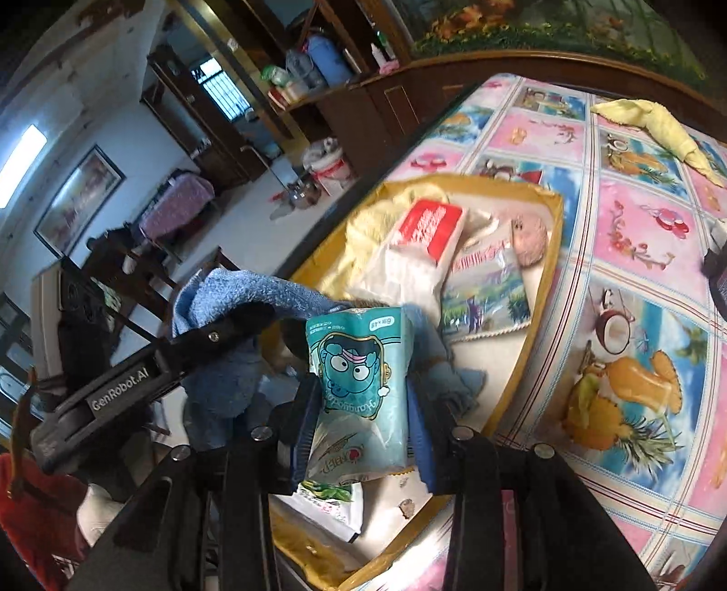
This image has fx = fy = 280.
Prompt: what's the real distance the shallow yellow-rimmed cardboard box at pixel (552, 237) to point (460, 116)
Response: 0.314 m

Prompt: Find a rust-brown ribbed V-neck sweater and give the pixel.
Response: not in this picture

